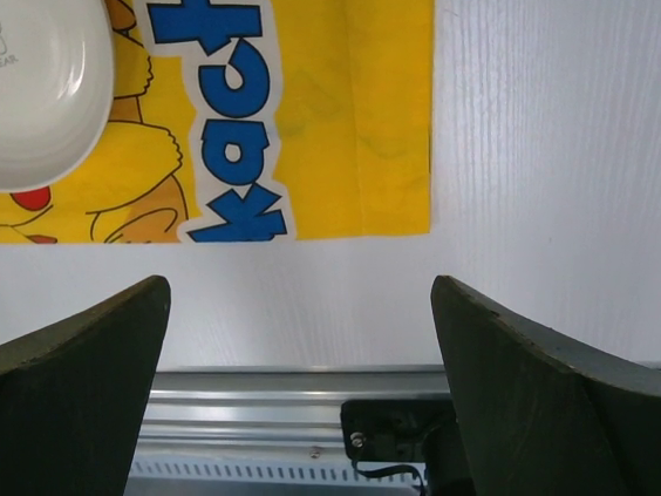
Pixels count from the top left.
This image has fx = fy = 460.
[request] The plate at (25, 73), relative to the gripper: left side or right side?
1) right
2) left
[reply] 2
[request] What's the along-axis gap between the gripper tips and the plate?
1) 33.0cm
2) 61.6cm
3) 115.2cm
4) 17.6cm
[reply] 4
